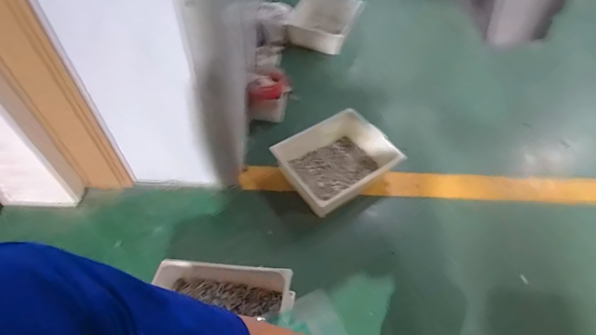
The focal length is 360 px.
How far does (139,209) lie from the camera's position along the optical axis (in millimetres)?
1127

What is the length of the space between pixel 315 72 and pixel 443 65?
0.522 meters

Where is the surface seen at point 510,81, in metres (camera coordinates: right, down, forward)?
(0.835, -0.339, 1.411)

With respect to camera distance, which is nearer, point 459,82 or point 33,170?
point 33,170

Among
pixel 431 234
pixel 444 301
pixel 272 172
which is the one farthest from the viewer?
pixel 272 172

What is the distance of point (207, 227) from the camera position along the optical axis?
1.136 metres

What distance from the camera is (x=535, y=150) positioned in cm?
148.1

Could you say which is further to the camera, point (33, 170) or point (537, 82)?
point (537, 82)

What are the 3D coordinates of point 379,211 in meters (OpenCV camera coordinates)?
(0.264, 0.144, 1.165)

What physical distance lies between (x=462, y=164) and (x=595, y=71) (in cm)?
57.1

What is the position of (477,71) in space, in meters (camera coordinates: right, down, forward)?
(0.697, -0.372, 1.392)

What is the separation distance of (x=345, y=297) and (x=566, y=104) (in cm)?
116.9

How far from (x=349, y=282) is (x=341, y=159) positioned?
1.491 feet

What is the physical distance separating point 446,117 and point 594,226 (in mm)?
629

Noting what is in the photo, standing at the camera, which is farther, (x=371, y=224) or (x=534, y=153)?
(x=534, y=153)

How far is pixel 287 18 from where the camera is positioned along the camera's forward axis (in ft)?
5.654

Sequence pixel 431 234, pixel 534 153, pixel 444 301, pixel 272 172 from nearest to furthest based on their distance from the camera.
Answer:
pixel 444 301, pixel 431 234, pixel 272 172, pixel 534 153

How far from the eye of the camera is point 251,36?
5.236 ft

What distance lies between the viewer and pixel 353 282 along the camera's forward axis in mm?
1027

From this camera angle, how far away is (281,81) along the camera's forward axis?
4.359ft

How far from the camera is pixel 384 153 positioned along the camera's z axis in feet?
4.229

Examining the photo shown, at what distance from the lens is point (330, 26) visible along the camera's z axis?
190.8 cm

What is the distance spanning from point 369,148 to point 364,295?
527 mm
